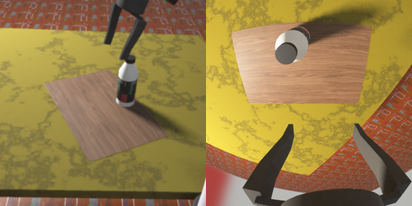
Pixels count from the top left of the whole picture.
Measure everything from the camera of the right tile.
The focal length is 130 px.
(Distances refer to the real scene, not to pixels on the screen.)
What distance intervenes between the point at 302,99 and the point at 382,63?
0.262 m

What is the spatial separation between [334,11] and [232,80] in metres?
0.357

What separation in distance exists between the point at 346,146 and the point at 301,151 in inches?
63.56

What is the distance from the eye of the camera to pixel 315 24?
0.893 ft

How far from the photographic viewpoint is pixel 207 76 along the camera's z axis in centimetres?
35.9

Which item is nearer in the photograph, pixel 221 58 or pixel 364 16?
pixel 364 16

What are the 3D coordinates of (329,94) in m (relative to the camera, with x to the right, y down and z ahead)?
(0.063, -0.024, 0.392)

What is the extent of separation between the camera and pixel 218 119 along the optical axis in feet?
1.599

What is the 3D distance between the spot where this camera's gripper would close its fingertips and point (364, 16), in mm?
283

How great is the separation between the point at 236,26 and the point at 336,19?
0.842 feet

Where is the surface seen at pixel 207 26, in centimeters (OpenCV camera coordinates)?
(-30.4, -22.2, 25.9)

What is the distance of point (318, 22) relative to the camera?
268 millimetres

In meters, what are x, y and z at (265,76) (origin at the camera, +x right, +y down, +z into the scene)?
(-0.127, -0.076, 0.361)

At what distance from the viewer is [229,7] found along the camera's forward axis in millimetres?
235

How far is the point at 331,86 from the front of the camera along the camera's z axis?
0.373 m

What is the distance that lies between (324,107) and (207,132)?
646 mm

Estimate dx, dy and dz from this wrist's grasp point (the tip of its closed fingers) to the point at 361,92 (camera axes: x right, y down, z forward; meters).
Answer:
(0.144, -0.068, 0.216)

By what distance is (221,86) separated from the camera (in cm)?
38.4

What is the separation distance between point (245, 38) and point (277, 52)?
205 millimetres

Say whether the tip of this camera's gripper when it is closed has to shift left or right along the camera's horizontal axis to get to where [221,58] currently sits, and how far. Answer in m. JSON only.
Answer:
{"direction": "left", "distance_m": 0.286}

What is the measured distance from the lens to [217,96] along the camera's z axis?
16.14 inches

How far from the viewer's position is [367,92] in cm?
38.2

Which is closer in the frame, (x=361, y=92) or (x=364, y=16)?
(x=364, y=16)
